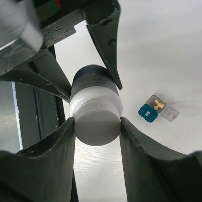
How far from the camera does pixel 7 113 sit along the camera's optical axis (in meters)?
0.473

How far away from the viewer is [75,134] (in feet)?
0.446

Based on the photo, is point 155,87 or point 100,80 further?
point 155,87

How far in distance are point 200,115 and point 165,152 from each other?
362 millimetres

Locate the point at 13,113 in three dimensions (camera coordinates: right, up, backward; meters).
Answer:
(-0.253, -0.036, -0.469)

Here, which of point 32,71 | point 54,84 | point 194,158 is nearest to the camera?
point 194,158

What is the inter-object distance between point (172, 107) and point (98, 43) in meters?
0.317

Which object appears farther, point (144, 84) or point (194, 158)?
point (144, 84)

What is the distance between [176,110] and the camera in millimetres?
342

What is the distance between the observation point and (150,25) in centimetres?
40.3

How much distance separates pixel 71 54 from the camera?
0.442 meters

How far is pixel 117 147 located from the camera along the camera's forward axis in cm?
40.9

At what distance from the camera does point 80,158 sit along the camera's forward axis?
1.405ft

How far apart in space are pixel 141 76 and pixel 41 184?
1.221ft

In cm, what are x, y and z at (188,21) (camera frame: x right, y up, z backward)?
(20.6, 18.6, -38.5)

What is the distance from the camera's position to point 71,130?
0.393 feet

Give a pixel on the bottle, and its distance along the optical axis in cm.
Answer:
[89, 83], 15.6 cm

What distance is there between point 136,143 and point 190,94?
0.349 m
